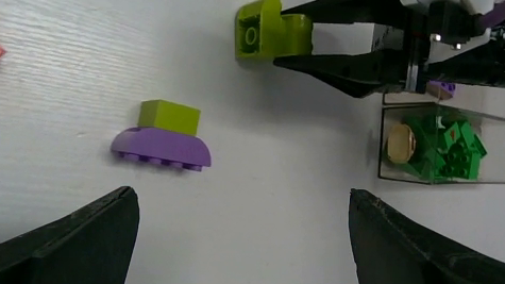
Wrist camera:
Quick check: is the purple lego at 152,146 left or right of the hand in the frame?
left
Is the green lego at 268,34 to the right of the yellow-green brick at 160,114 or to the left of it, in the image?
right
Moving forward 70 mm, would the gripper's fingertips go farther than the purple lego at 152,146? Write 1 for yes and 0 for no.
0
